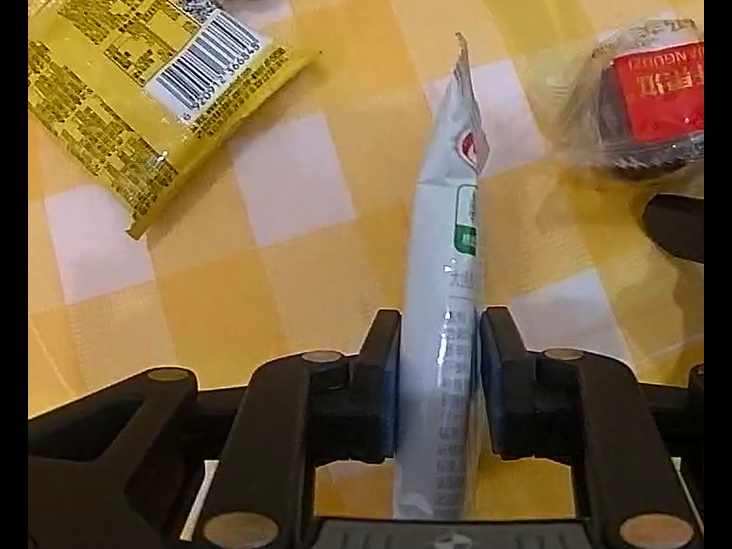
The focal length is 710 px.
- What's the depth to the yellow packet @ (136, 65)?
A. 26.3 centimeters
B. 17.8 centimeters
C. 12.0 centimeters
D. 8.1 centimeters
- B. 17.8 centimeters
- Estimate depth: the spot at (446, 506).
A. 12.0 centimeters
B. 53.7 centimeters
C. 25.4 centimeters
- A. 12.0 centimeters
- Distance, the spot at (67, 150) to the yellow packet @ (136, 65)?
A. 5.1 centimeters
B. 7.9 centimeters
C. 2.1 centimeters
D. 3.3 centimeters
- D. 3.3 centimeters
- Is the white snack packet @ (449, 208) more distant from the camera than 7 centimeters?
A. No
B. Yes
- B. Yes
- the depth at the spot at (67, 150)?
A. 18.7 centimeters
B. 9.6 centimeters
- A. 18.7 centimeters
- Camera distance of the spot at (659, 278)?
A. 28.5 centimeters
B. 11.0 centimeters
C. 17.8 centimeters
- C. 17.8 centimeters
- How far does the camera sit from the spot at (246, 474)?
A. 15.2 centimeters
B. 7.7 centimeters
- B. 7.7 centimeters
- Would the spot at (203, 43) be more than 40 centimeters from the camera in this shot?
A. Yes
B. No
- B. No
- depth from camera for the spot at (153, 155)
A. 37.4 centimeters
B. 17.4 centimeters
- B. 17.4 centimeters
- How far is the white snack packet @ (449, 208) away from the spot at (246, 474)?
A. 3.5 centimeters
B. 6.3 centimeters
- B. 6.3 centimeters
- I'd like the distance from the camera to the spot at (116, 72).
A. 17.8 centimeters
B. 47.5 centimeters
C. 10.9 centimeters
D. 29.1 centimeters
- A. 17.8 centimeters
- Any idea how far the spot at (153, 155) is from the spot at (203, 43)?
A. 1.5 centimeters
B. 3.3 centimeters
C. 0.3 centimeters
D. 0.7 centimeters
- B. 3.3 centimeters
